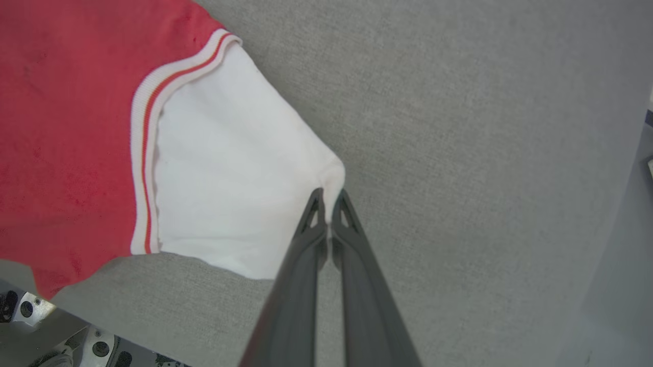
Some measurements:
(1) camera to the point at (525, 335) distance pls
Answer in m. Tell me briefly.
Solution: The point at (525, 335) sits 0.191 metres from the camera.
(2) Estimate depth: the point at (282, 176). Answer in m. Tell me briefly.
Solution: Relative to the camera, the point at (282, 176) sits at a depth of 0.154 metres.
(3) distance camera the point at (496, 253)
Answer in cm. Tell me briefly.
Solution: Along the camera's viewing axis, the point at (496, 253) is 18.7 centimetres out.
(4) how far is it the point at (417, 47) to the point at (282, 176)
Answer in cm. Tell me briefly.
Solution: As the crow flies, the point at (417, 47) to the point at (282, 176) is 13.9 centimetres.
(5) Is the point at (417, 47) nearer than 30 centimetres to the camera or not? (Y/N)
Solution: Y
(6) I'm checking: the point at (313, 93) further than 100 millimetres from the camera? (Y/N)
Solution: Y
